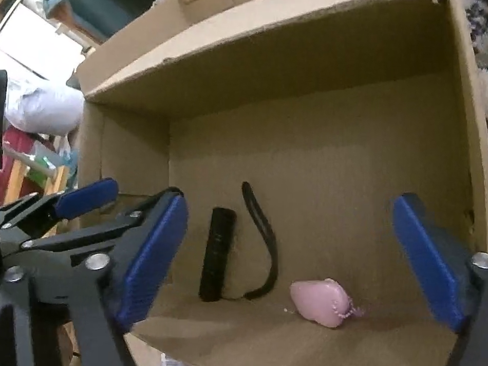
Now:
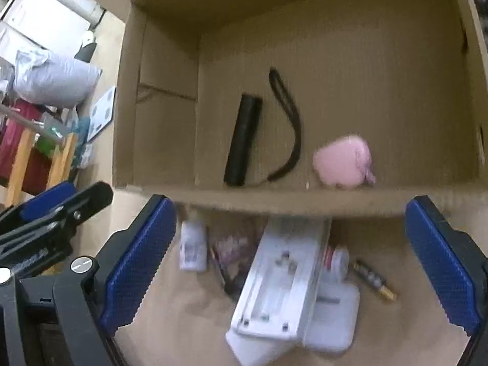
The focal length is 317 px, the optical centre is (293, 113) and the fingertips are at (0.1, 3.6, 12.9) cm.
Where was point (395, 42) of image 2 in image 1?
[387, 165]
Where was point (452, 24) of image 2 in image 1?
[456, 146]
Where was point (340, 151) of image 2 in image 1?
[317, 295]
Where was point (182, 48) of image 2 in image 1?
[148, 142]
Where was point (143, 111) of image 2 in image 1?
[107, 218]
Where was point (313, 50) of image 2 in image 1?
[291, 165]
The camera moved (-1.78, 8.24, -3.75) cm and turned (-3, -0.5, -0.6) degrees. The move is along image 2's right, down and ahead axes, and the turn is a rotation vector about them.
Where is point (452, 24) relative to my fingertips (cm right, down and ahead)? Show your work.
In image 1: (456, 146)
Lens distortion: too large to triangulate
Depth ~ 21.9 cm
Right of the camera ~ 12.5 cm
Down from the camera ~ -7.0 cm
Offset = (right, down, depth) - fingertips = (12.5, -7.0, 21.9) - (0.1, 3.6, 12.9) = (12.4, -10.6, 9.0) cm
Between the fingers? no
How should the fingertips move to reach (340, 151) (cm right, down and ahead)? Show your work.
In image 1: (317, 295)
Lens distortion: too large to triangulate
Depth ~ 22.5 cm
Right of the camera = (x - centre x) * depth / focal length = (340 - 293) * 22.5 / 317 = 3.3 cm
Down from the camera = (y - centre y) * depth / focal length = (151 - 113) * 22.5 / 317 = 2.7 cm
Offset = (right, down, depth) - fingertips = (3.3, 2.7, 22.5) - (0.1, 3.6, 12.9) = (3.2, -0.9, 9.6) cm
Between the fingers? no
